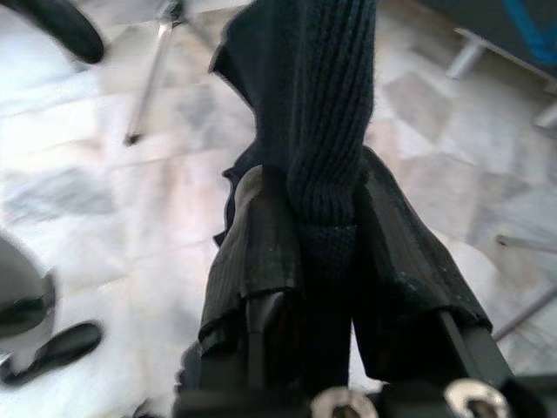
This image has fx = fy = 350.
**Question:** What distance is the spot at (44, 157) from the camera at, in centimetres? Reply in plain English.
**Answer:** The depth of the spot at (44, 157) is 96.8 centimetres.

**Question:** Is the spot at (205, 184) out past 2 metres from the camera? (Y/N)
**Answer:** N

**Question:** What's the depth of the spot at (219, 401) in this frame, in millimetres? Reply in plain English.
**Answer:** The depth of the spot at (219, 401) is 61 millimetres.

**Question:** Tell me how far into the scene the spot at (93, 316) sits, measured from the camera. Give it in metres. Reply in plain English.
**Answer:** From the viewpoint of this photo, the spot at (93, 316) is 0.802 metres away.

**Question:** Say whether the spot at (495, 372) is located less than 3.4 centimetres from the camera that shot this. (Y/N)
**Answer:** N

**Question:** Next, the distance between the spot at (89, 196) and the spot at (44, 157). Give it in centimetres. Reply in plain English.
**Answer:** Measured in 3D, the distance from the spot at (89, 196) to the spot at (44, 157) is 17.9 centimetres.

